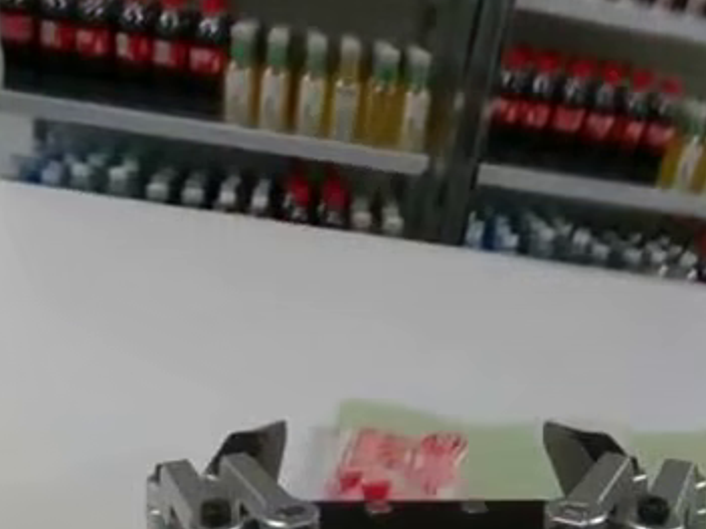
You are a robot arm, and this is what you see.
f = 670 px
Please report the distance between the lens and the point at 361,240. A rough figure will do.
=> Its depth is about 0.6 m.
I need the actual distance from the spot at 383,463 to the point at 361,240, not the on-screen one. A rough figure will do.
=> Around 0.3 m.
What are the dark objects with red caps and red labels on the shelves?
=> Bottles of dark soft drink
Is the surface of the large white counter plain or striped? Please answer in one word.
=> Plain
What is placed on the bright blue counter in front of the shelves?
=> The counter is white, not blue; a red and clear packet on a pale green sheet is on it.
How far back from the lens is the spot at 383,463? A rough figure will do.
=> It's roughly 0.3 m from the lens.
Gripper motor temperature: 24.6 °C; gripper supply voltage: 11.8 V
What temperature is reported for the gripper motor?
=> 24.6 °C
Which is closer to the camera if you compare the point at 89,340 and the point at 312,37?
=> The closer one is the point at 89,340.
